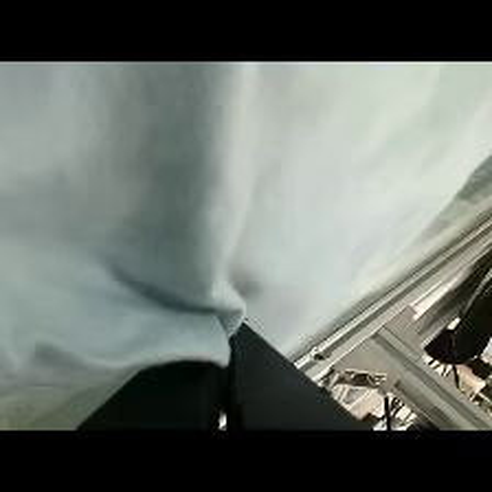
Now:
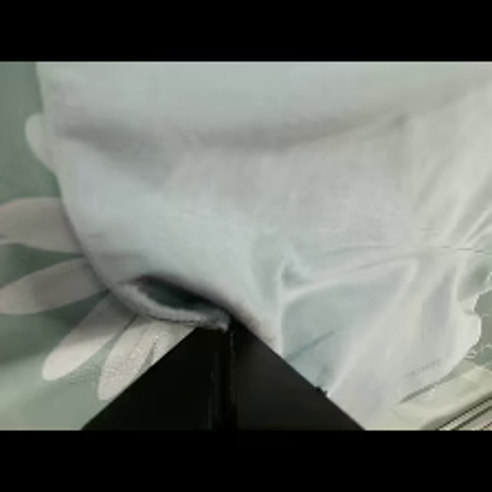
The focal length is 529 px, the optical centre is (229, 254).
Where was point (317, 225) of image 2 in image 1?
out of view
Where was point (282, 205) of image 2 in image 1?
out of view
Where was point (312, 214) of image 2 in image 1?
out of view
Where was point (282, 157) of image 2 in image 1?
out of view
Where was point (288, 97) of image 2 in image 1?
out of view
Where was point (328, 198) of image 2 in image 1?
out of view
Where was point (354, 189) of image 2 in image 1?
out of view
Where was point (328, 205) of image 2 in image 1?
out of view
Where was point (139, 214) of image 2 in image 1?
out of view
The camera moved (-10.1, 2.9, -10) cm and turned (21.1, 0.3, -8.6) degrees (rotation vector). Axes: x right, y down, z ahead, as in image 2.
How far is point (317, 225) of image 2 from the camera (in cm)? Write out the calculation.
In image 1: out of view, so can't triangulate
Depth by eye ≈ 17.3 cm
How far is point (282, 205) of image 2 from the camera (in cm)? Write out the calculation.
In image 1: out of view, so can't triangulate
Depth by eye ≈ 15.9 cm
